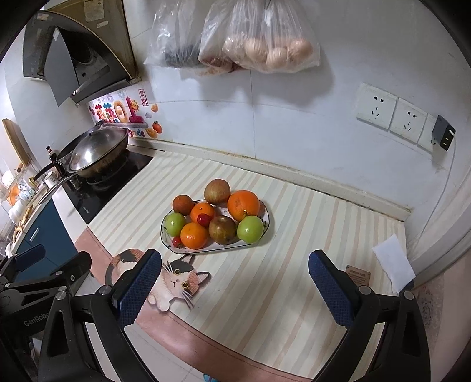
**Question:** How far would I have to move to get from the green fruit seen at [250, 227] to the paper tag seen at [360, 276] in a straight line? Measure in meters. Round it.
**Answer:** 0.30 meters

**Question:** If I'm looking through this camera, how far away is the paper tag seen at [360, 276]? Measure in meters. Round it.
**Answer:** 0.33 meters

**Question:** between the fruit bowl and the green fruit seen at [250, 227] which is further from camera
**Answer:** The fruit bowl

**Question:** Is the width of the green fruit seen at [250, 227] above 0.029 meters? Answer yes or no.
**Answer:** Yes

